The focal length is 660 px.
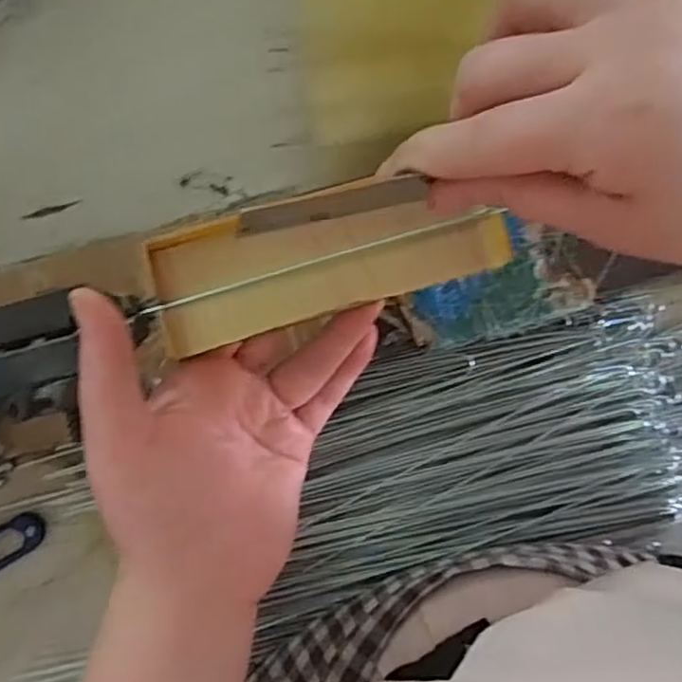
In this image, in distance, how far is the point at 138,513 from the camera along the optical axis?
0.228m

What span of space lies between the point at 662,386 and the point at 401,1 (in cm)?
27.9

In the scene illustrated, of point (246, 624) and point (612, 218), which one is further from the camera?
point (246, 624)

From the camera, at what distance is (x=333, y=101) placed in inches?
13.40

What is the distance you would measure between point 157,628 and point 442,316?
8.38 inches

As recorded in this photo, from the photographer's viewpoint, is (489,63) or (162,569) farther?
(162,569)

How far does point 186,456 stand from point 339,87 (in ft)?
0.676

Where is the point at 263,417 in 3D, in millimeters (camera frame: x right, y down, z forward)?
(-32, 31, 275)

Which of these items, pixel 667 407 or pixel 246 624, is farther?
pixel 667 407

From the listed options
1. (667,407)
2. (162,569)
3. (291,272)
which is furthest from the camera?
(667,407)

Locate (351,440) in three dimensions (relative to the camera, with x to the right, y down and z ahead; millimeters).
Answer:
(6, 57, 391)

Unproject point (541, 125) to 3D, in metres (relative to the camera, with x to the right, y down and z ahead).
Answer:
(0.057, -0.062, 0.186)

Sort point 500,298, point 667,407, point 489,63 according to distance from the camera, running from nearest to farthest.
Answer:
point 489,63 < point 500,298 < point 667,407

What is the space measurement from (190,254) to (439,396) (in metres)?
0.189

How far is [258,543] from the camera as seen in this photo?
259 millimetres

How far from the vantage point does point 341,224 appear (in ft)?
0.858

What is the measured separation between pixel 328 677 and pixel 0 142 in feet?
1.169

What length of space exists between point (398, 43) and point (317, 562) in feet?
0.933

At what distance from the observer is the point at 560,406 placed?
40.3cm

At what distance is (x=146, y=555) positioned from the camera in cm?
23.3

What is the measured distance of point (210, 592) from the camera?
246 mm

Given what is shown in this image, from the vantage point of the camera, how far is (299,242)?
0.264m

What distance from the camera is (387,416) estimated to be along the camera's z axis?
393mm
